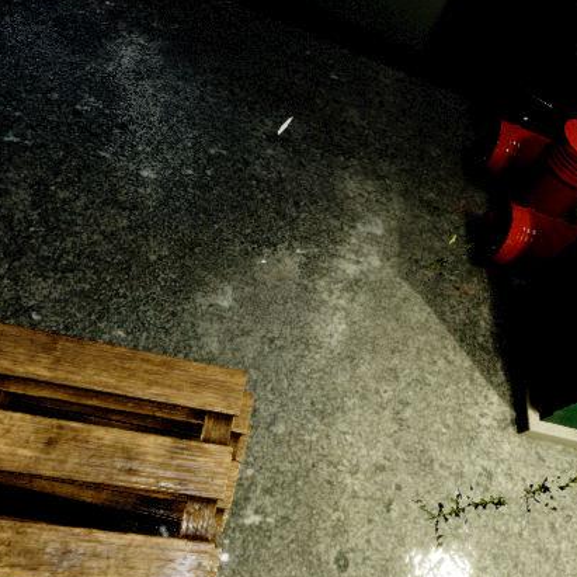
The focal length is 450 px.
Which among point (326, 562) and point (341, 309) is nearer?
point (326, 562)

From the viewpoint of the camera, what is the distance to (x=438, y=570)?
271 centimetres

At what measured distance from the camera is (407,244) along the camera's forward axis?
4.19 metres

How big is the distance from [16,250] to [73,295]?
501 mm

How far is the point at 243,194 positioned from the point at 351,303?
134cm

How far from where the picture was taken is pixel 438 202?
462 centimetres

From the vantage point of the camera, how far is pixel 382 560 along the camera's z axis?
2.67 meters

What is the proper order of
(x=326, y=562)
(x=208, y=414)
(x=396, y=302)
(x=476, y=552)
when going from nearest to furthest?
(x=208, y=414) < (x=326, y=562) < (x=476, y=552) < (x=396, y=302)

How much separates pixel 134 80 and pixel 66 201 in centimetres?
154

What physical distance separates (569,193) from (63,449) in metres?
4.44

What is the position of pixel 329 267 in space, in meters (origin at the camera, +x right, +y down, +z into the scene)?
(0.36, -0.17, 3.82)

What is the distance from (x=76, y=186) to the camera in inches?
143

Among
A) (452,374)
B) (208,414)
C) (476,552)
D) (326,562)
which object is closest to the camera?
(208,414)

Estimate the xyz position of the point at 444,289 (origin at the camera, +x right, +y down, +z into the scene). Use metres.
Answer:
(1.44, 0.02, 4.00)

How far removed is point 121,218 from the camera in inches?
141

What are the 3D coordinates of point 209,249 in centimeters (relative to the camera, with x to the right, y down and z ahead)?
(-59, -29, 363)

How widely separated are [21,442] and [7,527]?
243 mm

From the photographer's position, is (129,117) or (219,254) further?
(129,117)

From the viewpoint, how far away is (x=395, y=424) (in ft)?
10.5

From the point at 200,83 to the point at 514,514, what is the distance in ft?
15.3

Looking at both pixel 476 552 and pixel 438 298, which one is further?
pixel 438 298

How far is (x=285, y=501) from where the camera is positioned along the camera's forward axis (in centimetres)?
274

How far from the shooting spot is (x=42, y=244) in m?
3.31
